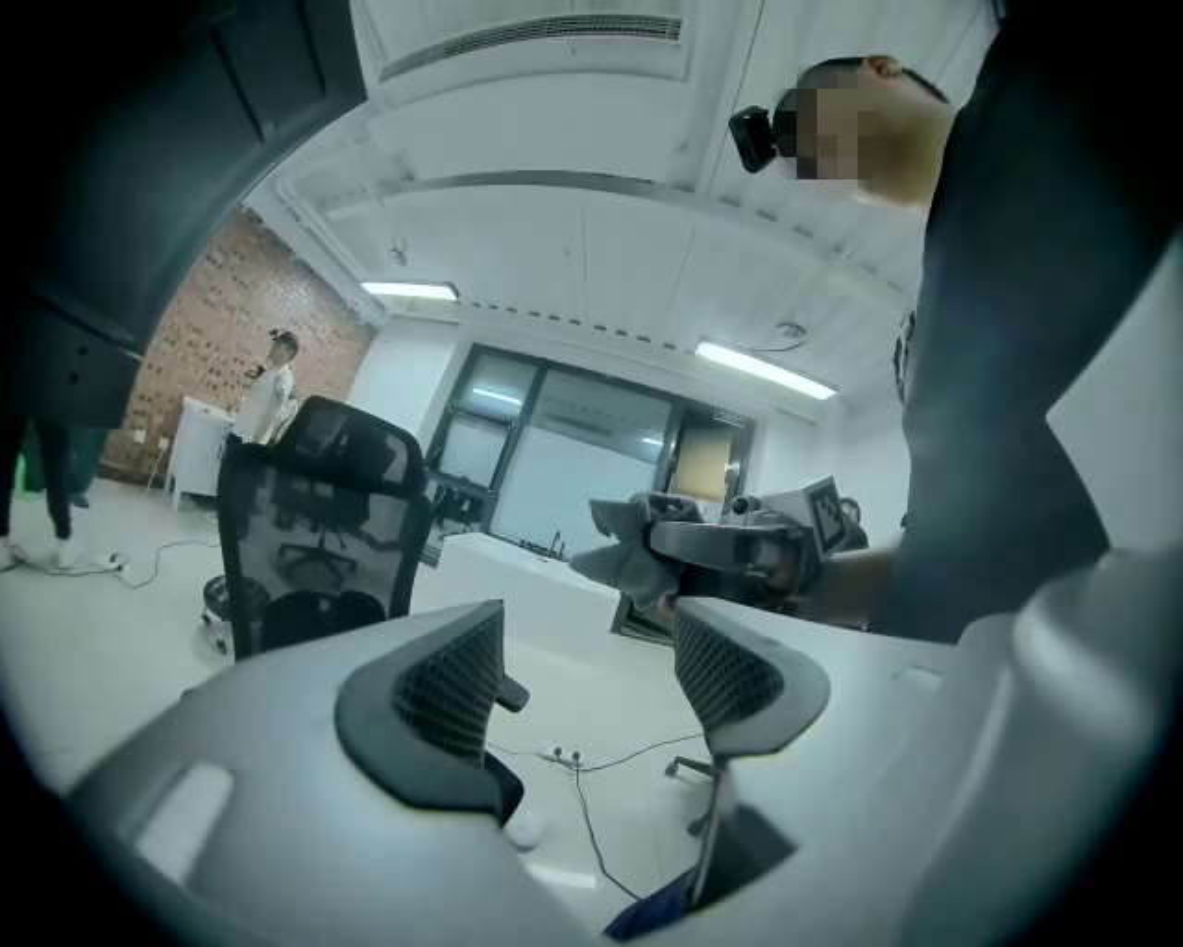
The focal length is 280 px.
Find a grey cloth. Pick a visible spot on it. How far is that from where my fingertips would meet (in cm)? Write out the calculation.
Where the fingertips would meet: pixel (608, 593), depth ≈ 11.0 cm
Grey cloth: pixel (625, 566), depth ≈ 19.1 cm
Ahead = object depth − fingertip depth = 19.1 − 11.0 = 8.1 cm
Right of the fingertips ≈ 1.8 cm
Down from the fingertips ≈ 1.9 cm
Straight-line distance = √(ahead² + right² + down²) = √(8.1² + 1.8² + 1.9²) = 8.5 cm
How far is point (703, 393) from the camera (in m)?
2.948
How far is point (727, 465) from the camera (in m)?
3.085
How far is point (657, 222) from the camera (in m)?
1.456
